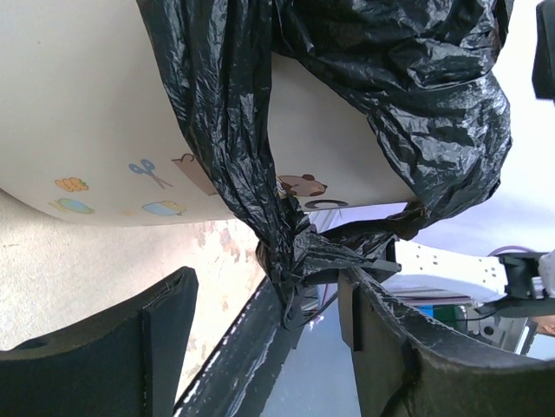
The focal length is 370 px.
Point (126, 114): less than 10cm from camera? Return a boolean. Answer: false
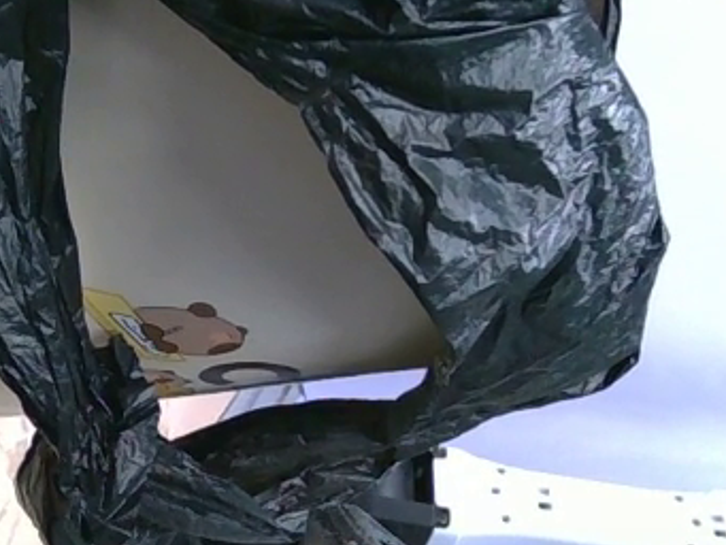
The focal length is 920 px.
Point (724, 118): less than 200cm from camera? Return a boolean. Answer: true
